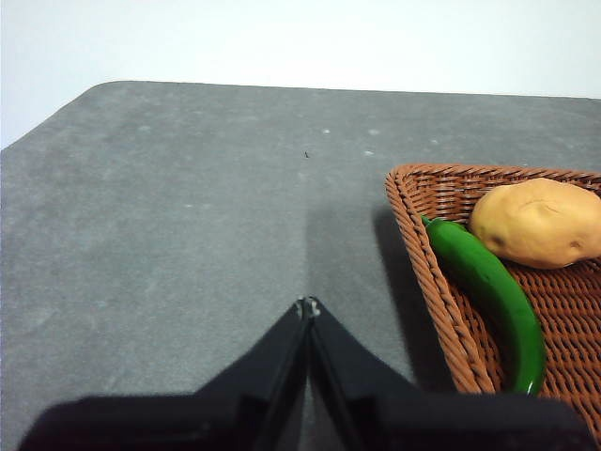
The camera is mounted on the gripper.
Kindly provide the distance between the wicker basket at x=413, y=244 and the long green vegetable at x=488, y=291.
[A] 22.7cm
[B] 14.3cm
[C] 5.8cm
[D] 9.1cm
[C] 5.8cm
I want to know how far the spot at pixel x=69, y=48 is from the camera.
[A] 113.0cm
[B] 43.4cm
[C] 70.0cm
[C] 70.0cm
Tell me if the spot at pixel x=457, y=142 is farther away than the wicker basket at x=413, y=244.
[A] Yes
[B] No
[A] Yes
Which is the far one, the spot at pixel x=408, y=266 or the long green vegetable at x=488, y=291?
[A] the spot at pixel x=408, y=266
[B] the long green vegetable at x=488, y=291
[A] the spot at pixel x=408, y=266
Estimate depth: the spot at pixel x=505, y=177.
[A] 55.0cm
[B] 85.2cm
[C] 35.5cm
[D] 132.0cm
[C] 35.5cm
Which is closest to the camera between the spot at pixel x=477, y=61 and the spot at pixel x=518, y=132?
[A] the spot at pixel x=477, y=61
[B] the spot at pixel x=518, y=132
[B] the spot at pixel x=518, y=132
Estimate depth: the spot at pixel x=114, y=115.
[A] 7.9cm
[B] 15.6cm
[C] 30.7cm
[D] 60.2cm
[D] 60.2cm
